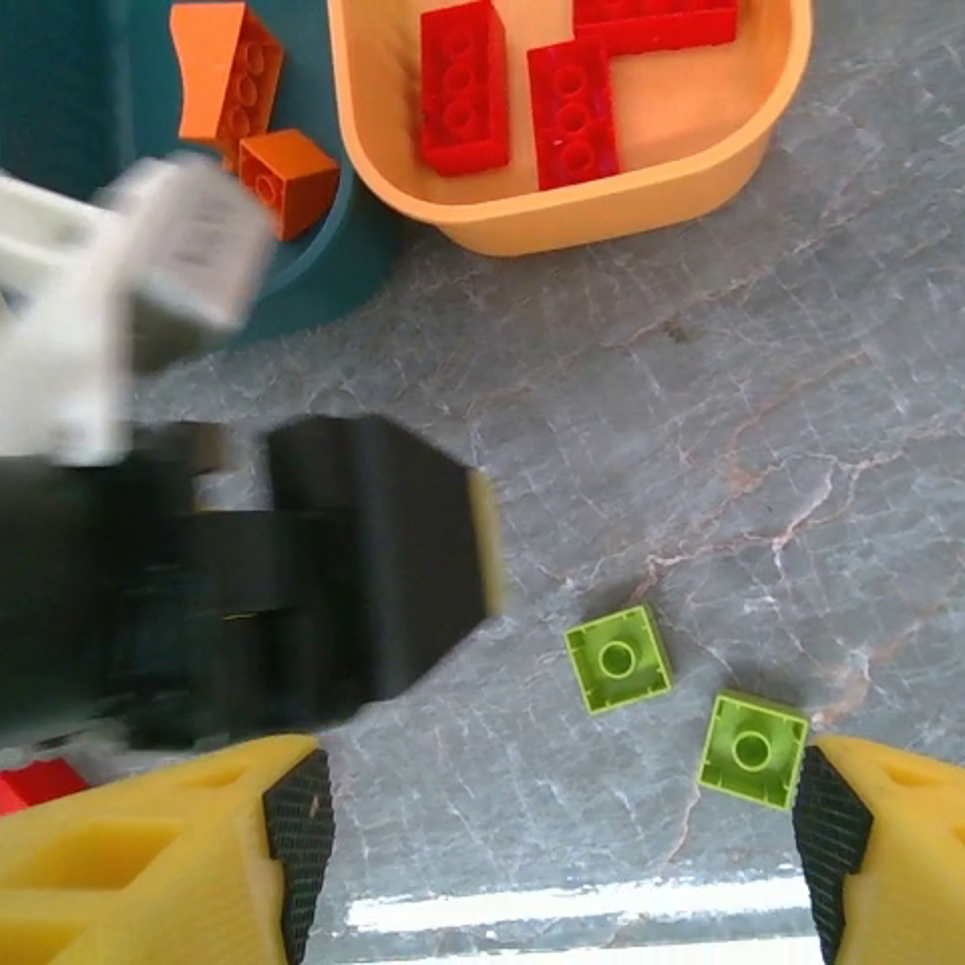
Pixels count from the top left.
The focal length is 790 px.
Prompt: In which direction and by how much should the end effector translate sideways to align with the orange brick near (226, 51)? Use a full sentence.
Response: Taken left-right from the claw, the orange brick near (226, 51) is located 145 millimeters to the left.

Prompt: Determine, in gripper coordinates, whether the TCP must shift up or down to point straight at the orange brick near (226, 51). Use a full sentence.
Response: In the gripper frame, pointing straight at the orange brick near (226, 51) requires the gripper to move up.

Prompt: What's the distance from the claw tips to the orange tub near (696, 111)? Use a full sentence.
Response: The gap from the gripper tips to the orange tub near (696, 111) is around 293 millimeters.

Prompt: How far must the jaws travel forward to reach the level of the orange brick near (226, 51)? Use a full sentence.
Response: Moving straight along its axis, the tool tip reaches the level of the orange brick near (226, 51) after 316 millimeters.

